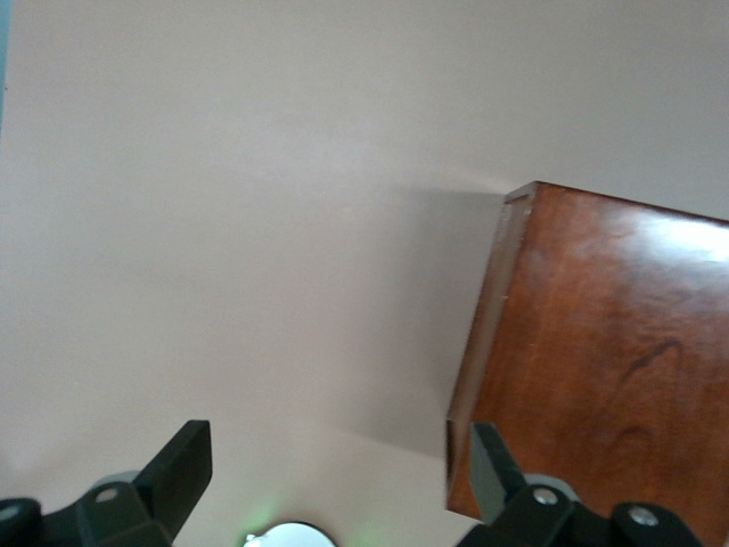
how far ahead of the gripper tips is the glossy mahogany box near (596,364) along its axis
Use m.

Roughly 0.247 m

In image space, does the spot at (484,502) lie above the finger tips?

No

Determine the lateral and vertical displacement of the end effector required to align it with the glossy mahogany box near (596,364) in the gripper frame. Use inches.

Right 8.8 in, down 1.6 in

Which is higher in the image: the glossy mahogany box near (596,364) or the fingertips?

The glossy mahogany box near (596,364)

